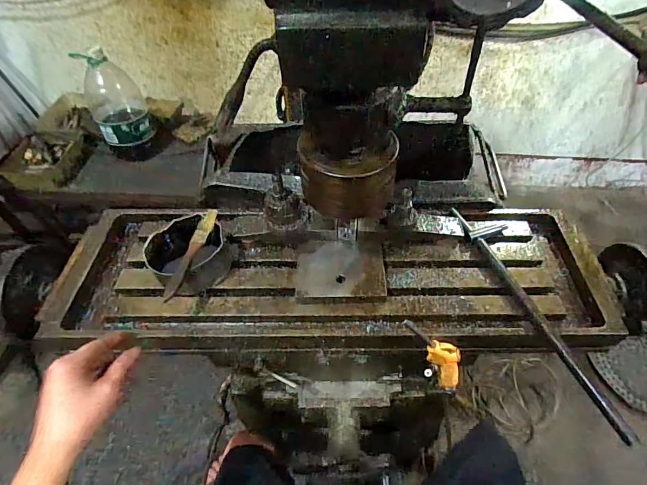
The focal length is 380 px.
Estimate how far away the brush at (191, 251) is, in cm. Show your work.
Edge pixels: (215, 209), (163, 300)
Real span across the line of sight ≈ 14.5 cm
Apparent span = √((215 - 163)² + (300 - 209)²) = 105 px
Depth = focal length · real span / apparent span = 380 · 14.5 / 105 = 52.5 cm
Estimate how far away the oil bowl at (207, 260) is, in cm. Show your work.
Edge pixels: (146, 267), (219, 218)
Real span across the line of sight ≈ 12.8 cm
Apparent span = √((219 - 146)² + (267 - 218)²) = 88 px
Depth = focal length · real span / apparent span = 380 · 12.8 / 88 = 55.3 cm
